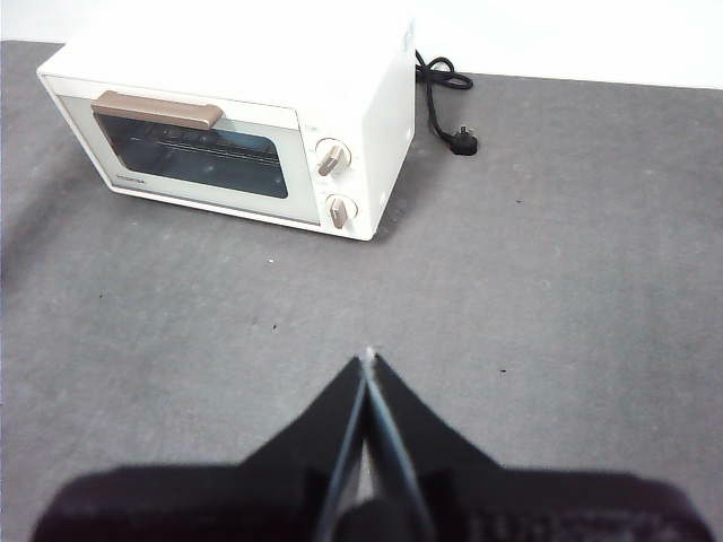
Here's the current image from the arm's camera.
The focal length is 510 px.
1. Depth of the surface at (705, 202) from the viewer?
It's roughly 63.6cm from the lens.
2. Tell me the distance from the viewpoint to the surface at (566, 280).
About 57.7cm.
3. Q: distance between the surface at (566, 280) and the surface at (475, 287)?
Approximately 10.3cm.
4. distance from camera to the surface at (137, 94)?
Close to 51.6cm.
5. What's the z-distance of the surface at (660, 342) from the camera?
I'd estimate 52.4cm.
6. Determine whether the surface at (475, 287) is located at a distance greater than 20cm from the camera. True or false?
True.
